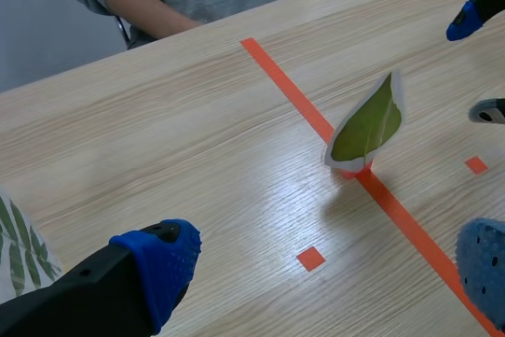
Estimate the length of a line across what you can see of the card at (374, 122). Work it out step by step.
Actual size ≈ 9.0 cm
Opposite edges: (333, 167), (402, 92)
Size in the image = √((402 - 333)² + (167 - 92)²) = 102 px
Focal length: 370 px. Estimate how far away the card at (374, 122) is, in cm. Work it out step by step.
Depth = focal length × actual size / size in the image = 370 × 9.0 / 102 = 32.6 cm
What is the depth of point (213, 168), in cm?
38.9
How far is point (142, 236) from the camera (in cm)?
9.1
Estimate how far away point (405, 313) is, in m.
0.32
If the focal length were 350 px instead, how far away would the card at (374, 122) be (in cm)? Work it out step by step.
Depth = focal length × actual size / size in the image = 350 × 9.0 / 102 = 30.9 cm
